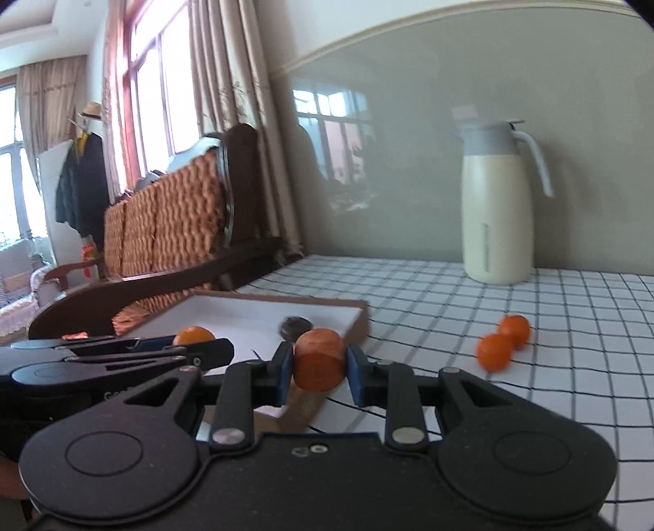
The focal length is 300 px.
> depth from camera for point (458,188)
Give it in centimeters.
57.5 cm.
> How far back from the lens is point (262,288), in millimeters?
637 mm.
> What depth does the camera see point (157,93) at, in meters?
1.385 m.
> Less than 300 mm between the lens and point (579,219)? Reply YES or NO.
NO.
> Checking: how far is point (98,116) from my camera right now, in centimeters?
167.0 cm.
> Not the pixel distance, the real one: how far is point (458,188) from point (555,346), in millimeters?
405 mm.
